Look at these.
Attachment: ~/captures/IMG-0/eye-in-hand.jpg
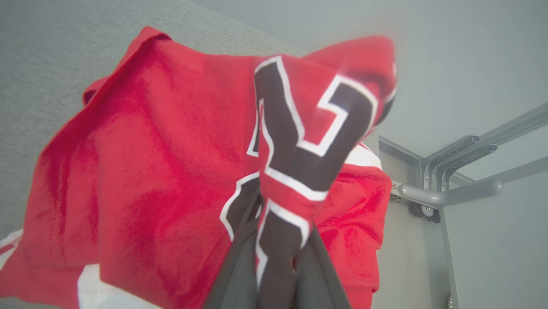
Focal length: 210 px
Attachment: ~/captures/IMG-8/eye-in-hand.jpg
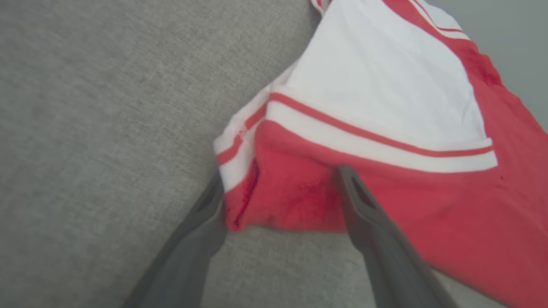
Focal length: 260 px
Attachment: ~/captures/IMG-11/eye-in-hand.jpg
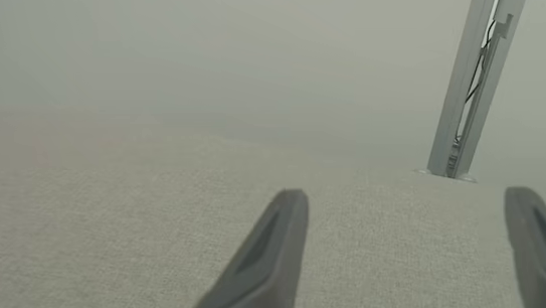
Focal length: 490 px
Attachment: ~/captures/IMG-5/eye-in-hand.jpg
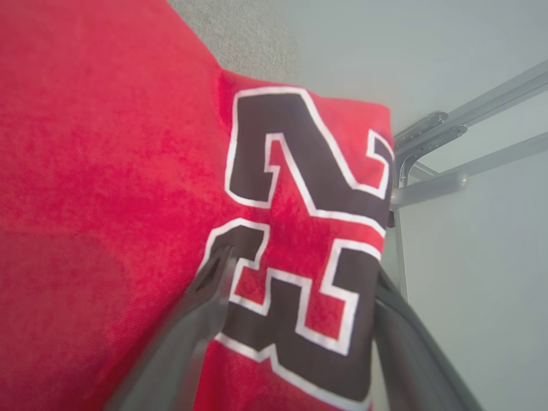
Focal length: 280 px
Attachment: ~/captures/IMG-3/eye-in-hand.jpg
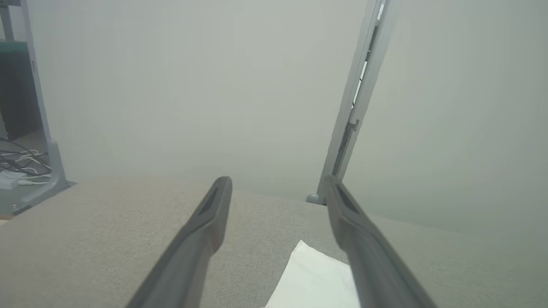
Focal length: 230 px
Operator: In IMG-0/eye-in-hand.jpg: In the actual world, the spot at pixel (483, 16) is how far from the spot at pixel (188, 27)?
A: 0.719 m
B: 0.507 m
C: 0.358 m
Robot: B
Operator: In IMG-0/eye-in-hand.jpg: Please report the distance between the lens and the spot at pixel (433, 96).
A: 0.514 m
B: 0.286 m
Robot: A
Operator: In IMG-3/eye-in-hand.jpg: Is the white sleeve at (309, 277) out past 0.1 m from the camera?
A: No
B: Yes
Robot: B
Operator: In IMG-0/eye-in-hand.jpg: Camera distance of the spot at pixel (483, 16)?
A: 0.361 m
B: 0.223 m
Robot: A
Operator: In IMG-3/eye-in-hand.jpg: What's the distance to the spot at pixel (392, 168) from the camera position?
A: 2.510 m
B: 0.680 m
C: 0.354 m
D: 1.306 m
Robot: B
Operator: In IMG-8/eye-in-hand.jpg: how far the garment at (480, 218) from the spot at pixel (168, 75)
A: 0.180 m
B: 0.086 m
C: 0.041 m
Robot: A
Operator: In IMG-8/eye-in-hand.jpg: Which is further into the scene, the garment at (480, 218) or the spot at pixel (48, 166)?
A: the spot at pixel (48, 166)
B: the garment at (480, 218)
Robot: B
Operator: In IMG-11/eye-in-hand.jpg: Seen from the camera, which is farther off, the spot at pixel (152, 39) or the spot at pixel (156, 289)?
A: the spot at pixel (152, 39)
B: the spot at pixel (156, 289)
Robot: A
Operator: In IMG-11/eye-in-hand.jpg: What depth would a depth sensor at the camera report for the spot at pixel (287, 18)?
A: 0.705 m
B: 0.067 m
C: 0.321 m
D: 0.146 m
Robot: A
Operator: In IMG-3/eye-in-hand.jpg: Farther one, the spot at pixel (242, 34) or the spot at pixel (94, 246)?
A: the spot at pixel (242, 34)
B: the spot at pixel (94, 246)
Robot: A
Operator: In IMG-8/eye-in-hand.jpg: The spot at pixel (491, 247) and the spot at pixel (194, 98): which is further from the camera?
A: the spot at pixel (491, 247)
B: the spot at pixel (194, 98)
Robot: A
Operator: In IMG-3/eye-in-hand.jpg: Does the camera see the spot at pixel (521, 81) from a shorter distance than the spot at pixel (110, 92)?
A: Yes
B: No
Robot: A
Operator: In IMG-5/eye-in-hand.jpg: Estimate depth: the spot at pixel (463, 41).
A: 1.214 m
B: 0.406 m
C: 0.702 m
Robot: B
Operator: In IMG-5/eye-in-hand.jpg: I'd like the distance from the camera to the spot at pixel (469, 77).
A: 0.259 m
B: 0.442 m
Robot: B
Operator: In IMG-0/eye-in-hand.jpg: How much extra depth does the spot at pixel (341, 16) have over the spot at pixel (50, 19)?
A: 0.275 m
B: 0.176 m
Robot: A
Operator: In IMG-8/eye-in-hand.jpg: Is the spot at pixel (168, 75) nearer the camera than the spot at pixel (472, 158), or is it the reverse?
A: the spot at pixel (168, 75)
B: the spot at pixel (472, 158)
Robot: A
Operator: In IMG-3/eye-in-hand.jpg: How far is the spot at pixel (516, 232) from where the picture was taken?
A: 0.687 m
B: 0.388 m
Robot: A
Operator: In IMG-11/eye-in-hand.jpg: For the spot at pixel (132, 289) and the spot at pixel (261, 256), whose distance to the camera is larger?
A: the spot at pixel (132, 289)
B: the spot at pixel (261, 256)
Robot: A
